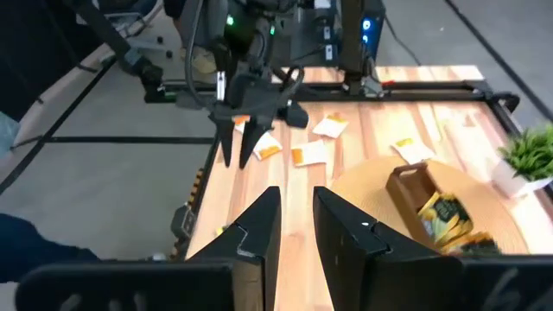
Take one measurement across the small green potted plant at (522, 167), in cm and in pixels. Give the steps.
Actual size ≈ 12.3 cm
Endpoints: (522, 133), (522, 194)
Size in pixels = 194 − 133 = 61 px
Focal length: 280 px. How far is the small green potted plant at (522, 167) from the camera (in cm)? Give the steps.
Depth = focal length × actual size / size in pixels = 280 × 12.3 / 61 = 56.5 cm
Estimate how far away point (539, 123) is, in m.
1.85
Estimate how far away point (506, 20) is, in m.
2.83
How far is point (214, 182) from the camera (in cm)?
65.6
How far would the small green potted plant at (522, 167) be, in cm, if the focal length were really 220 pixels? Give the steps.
Depth = focal length × actual size / size in pixels = 220 × 12.3 / 61 = 44.4 cm
